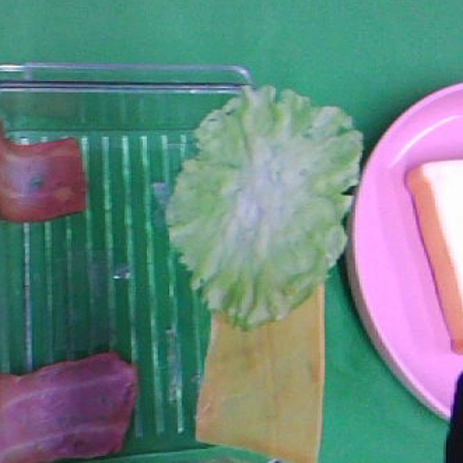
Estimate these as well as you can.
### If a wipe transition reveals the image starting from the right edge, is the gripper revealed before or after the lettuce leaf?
after

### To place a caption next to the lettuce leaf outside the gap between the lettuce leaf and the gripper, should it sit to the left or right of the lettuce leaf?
right

